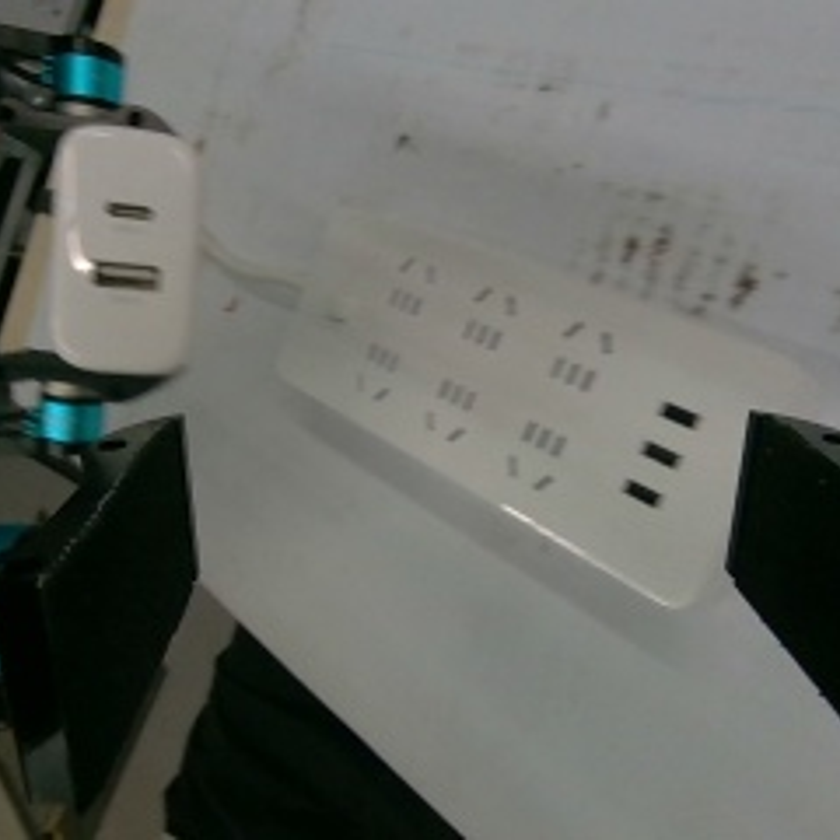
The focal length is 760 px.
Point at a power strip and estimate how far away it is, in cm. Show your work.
Pixel: (558, 393)
Edge pixels: (475, 491), (587, 285)
Size in pixels = √((587 - 475)² + (491 - 285)²) = 234 px
Actual size ≈ 8.6 cm
Depth = focal length × actual size / size in pixels = 760 × 8.6 / 234 = 27.9 cm
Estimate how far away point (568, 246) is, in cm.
30.8
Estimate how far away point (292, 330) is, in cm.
36.0
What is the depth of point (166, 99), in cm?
50.2
